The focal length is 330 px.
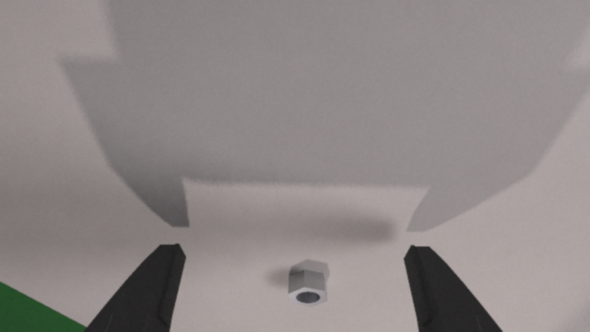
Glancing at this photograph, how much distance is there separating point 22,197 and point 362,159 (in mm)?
120

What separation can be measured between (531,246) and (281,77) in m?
0.122

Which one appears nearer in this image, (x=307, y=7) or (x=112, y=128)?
(x=307, y=7)

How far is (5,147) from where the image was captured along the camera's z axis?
103mm

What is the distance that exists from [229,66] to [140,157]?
1.74 inches

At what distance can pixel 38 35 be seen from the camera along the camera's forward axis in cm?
8.0

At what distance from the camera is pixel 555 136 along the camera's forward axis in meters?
0.097

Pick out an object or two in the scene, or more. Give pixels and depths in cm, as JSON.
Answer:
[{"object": "nut", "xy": [307, 284], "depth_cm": 14.2}]

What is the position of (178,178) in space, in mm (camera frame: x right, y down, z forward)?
(-39, 4, 111)

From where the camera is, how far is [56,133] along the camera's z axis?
9.9 centimetres

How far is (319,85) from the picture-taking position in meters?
0.087

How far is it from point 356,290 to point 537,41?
12.4 cm

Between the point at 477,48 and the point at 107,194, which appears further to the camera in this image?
the point at 107,194

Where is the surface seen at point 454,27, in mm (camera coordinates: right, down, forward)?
(37, -32, 77)

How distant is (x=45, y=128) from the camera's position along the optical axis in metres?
0.098

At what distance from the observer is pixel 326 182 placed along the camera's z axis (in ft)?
0.364

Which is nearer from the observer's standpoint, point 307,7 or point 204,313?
point 307,7

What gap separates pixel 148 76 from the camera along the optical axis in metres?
0.086
